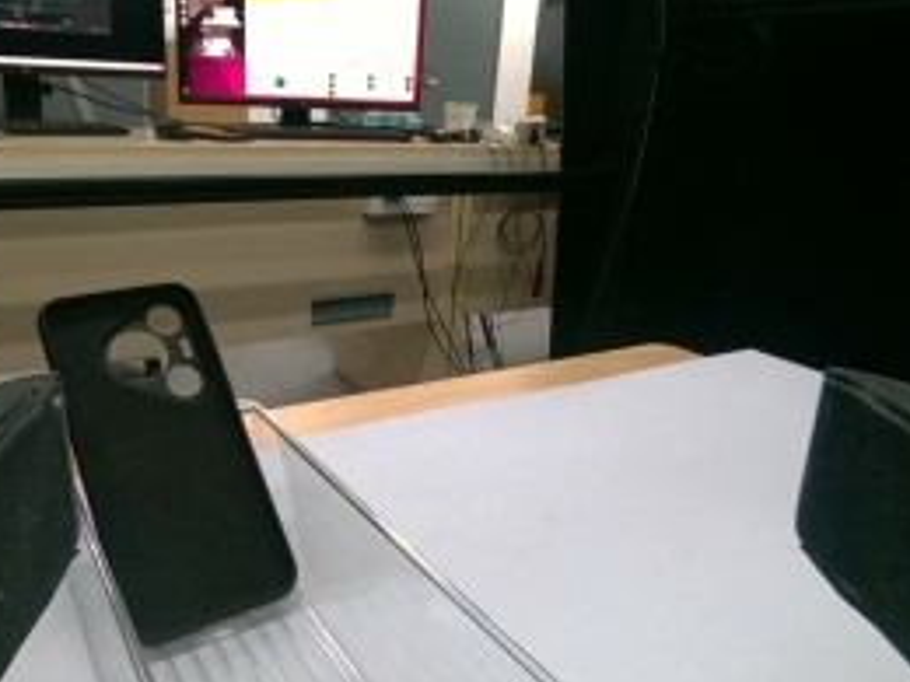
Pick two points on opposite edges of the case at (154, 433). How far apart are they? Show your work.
Physical size ≈ 16.7 cm
Edge pixels: (102, 290), (223, 619)
Size in pixels = √((223 - 102)² + (619 - 290)²) = 351 px
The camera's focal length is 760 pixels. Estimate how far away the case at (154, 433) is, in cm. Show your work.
Distance from the camera = focal length · physical size / size in pixels = 760 · 16.7 / 351 = 36.2 cm
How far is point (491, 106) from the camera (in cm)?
336.4
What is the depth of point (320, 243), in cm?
166.4
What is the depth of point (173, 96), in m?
1.861
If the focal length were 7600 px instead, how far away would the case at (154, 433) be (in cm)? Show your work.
Distance from the camera = focal length · physical size / size in pixels = 7600 · 16.7 / 351 = 361.6 cm
